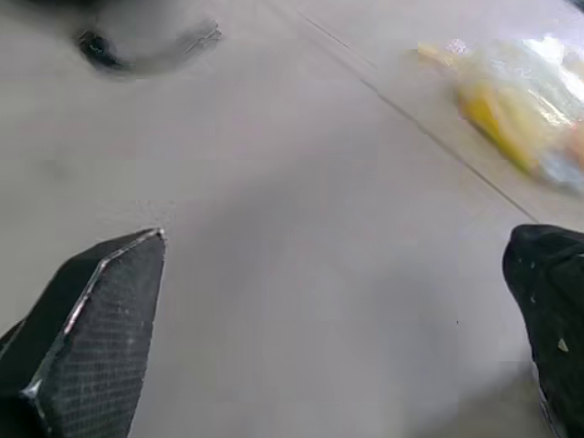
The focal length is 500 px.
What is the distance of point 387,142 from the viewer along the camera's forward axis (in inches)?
12.02

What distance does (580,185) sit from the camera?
34.4cm

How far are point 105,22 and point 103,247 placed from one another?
0.241m

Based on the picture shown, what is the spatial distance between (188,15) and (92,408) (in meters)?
0.291

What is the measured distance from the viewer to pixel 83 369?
0.212 feet

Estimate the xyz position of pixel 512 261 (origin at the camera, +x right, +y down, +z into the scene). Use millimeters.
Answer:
(43, 8, 98)

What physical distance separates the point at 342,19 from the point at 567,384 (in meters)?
0.348

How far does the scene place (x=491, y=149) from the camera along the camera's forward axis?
1.118 ft

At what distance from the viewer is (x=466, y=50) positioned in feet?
1.335

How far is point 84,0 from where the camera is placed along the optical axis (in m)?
0.284

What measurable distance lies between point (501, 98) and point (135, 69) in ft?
0.740

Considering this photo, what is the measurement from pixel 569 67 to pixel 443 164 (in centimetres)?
12.0

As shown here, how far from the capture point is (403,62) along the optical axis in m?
0.368

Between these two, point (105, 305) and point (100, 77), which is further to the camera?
point (100, 77)

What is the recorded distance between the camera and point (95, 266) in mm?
72

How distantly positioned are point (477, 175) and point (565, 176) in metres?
0.075

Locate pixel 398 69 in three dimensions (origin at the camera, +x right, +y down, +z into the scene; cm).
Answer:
(7.7, -10.8, 35.8)

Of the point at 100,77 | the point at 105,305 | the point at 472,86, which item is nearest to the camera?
the point at 105,305

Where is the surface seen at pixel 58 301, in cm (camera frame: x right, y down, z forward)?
(-3.2, 1.1, 6.7)

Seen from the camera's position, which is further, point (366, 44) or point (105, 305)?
point (366, 44)

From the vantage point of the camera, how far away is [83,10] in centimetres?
27.8

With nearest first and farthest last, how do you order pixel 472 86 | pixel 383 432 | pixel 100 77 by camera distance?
pixel 383 432 < pixel 100 77 < pixel 472 86
